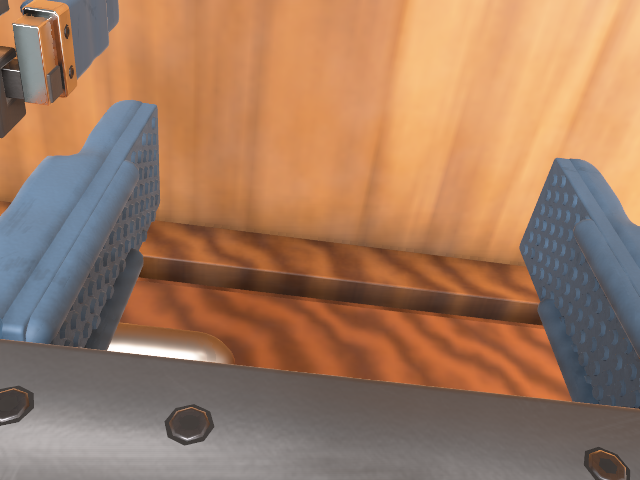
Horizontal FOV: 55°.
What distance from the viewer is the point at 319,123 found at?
1.510ft

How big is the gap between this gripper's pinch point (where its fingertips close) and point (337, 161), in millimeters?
330

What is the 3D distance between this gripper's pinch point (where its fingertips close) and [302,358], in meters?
0.263

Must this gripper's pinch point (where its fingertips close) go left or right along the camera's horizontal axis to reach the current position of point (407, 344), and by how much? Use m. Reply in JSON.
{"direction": "right", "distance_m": 0.053}

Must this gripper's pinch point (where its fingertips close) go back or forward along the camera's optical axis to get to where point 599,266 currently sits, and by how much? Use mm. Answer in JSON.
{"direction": "back", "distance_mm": 38}

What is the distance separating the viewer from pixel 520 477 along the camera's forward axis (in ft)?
0.200

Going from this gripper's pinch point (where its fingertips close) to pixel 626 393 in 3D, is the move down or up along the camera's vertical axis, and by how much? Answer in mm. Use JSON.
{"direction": "down", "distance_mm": 42}

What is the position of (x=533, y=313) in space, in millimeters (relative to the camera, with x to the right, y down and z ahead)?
(175, 60, 500)

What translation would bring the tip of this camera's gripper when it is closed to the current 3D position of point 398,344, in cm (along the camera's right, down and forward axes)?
(4.7, 8.7, 26.7)

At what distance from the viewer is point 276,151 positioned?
1.560ft

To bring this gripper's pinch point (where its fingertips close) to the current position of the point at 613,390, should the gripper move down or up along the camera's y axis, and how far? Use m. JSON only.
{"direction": "down", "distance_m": 0.042}

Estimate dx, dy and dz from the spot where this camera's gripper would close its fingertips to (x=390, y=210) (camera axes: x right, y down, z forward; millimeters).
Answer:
(51, -9, 352)

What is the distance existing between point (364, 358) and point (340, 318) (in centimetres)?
3.9

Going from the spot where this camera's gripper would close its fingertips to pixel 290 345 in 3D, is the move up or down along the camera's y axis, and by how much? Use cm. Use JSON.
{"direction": "down", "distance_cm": 8.5}

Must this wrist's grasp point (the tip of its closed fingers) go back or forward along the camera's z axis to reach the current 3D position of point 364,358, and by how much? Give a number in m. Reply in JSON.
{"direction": "forward", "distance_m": 0.253}

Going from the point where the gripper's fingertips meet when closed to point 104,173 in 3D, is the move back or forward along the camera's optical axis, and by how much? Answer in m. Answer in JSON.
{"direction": "back", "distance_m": 0.038}

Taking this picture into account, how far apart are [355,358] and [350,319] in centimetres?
3.7

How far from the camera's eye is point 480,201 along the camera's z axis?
497 mm

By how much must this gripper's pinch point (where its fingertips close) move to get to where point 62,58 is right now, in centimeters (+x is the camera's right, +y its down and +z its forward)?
(-9.9, -5.0, 6.4)

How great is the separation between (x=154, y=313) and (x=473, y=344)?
0.731ft
